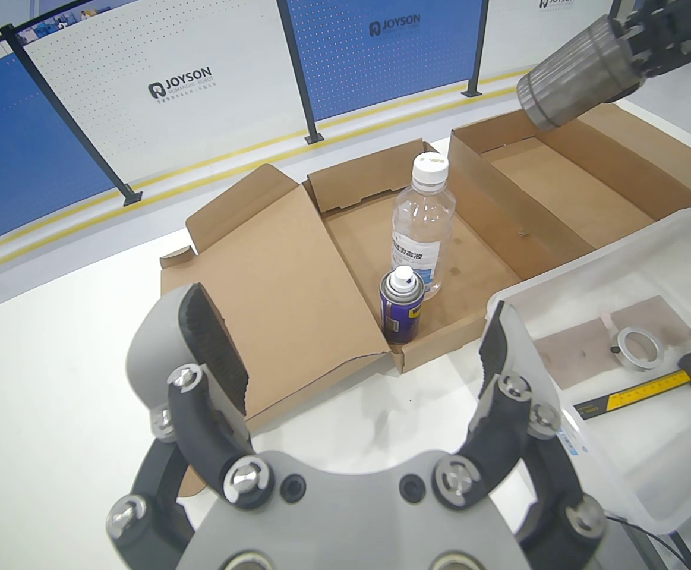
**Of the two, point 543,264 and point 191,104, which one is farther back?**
Point 191,104.

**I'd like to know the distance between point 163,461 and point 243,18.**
7.7 feet.

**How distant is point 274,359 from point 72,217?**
8.9 feet.

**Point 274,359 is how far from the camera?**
1.0 feet.

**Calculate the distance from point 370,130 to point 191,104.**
4.2 feet.

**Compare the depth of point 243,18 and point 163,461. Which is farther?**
Point 243,18.

